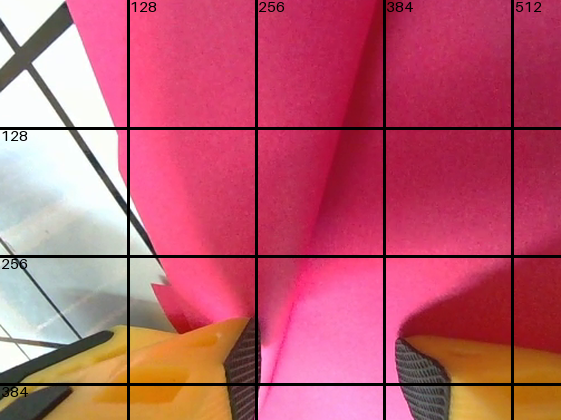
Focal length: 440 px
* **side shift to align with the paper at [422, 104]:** 1.1 cm right
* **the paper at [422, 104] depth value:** 6.4 cm
